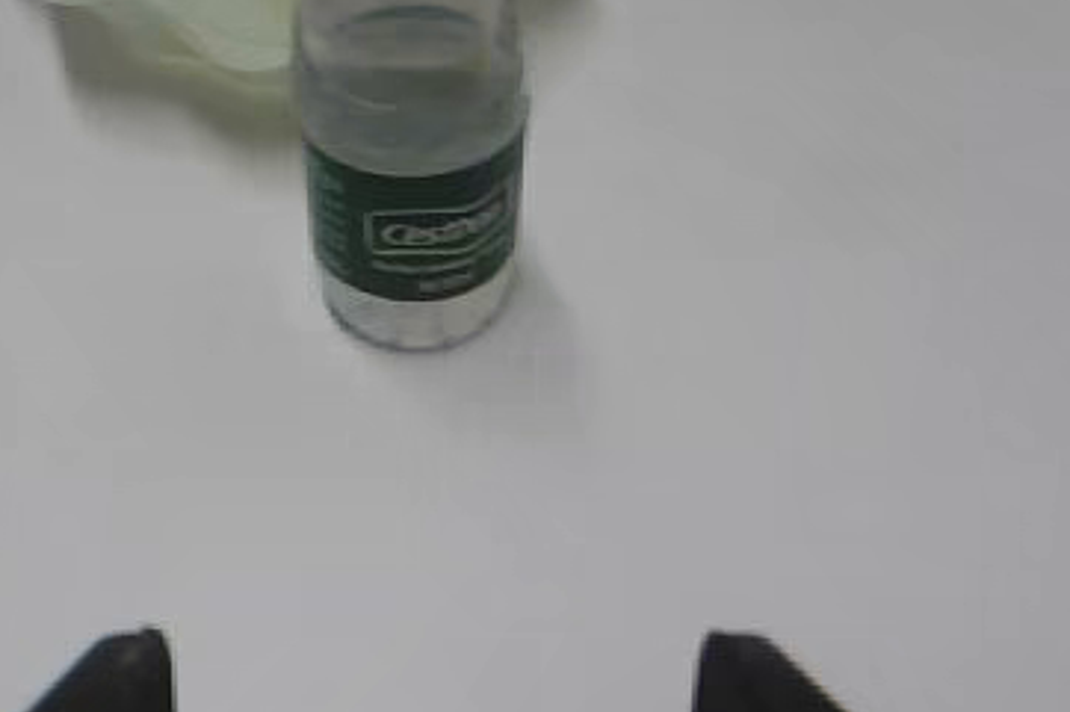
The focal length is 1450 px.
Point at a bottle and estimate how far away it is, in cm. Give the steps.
Position in the image: (406, 63)
Endpoints: (294, 64), (517, 37)
Apparent size = sqrt((517 - 294)**2 + (64 - 37)**2) = 225 px
Actual size ~ 5.6 cm
Distance = focal length * actual size / apparent size = 1450 * 5.6 / 225 = 36.1 cm
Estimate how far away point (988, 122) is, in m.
0.495
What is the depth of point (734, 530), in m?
0.398
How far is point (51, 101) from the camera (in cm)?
50.1
